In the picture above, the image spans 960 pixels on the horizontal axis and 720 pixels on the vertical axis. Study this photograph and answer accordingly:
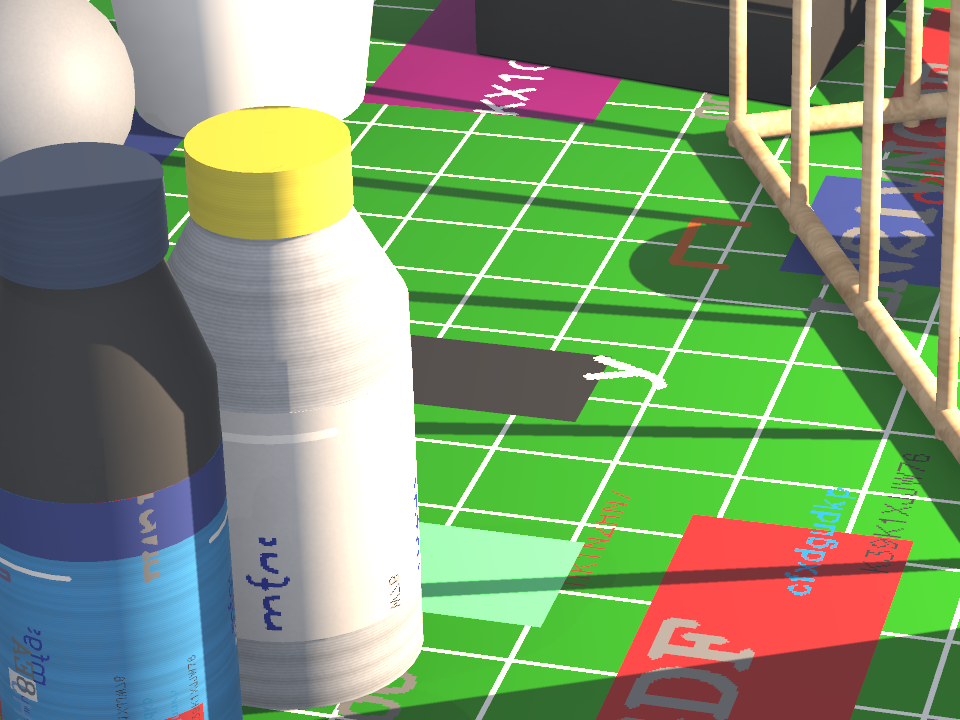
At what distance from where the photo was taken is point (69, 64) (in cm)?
81.2

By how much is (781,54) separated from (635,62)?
0.140 ft

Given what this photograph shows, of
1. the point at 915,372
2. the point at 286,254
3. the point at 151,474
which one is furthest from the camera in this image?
the point at 915,372

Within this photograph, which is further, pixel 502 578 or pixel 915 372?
pixel 915 372

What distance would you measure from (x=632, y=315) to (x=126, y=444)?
24.1cm

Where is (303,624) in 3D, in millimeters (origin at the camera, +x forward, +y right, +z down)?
(630, -33, 49)

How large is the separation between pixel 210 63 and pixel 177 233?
57mm

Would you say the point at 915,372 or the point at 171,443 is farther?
the point at 915,372

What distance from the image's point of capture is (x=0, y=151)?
2.663 feet

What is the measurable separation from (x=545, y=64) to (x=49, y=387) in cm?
37.7

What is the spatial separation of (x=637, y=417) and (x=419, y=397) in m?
0.049

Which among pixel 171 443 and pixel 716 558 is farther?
pixel 716 558

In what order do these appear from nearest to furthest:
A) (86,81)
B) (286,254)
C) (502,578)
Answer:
(286,254) → (502,578) → (86,81)

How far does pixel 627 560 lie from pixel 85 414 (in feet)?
0.527

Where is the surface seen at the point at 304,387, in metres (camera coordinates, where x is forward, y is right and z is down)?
(0.608, -0.031, 0.005)

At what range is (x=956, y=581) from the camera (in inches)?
26.49

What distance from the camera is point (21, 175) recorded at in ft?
1.843

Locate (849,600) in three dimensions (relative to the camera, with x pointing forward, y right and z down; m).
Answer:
(0.668, 0.073, 0.047)

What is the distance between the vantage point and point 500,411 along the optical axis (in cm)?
74.2

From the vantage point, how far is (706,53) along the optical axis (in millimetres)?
890

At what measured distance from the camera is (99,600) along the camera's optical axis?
22.53 inches

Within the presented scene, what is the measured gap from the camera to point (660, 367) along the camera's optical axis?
0.758 meters

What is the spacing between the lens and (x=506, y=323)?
779mm
